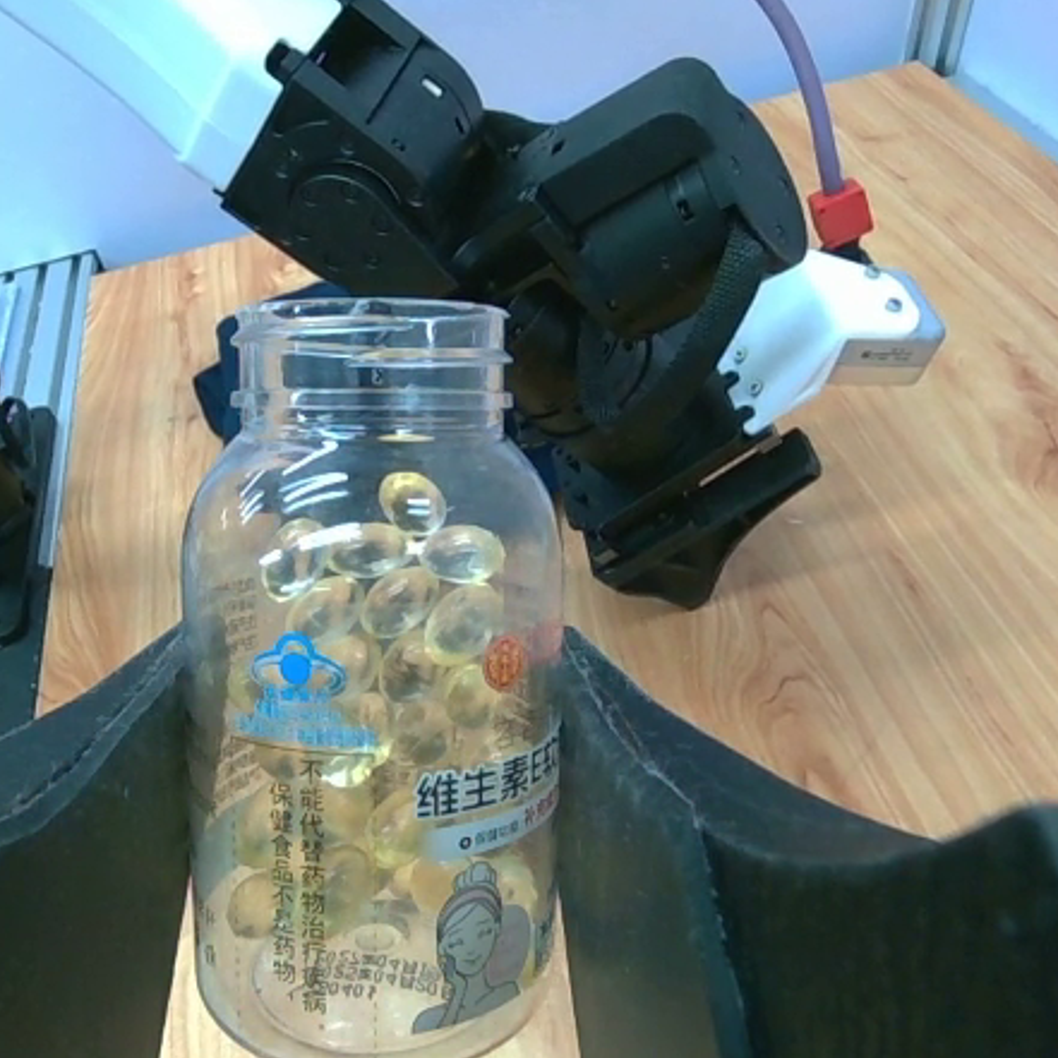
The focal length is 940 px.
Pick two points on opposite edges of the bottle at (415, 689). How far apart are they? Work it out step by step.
Real span: about 4.4 cm
Endpoints: (193, 689), (552, 689)
Apparent span = 552 - 193 = 359 px
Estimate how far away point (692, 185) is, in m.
0.268
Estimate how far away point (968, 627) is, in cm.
42.4
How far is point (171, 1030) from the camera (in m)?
0.372
